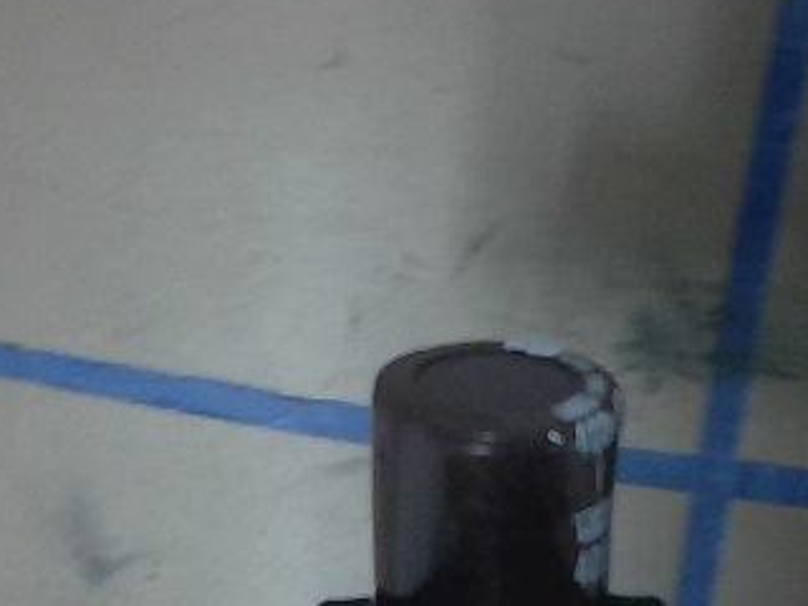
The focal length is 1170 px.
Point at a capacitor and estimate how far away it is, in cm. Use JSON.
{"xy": [493, 435], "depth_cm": 12.5}
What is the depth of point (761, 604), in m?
0.305
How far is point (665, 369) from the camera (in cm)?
30.1
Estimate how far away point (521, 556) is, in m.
0.127
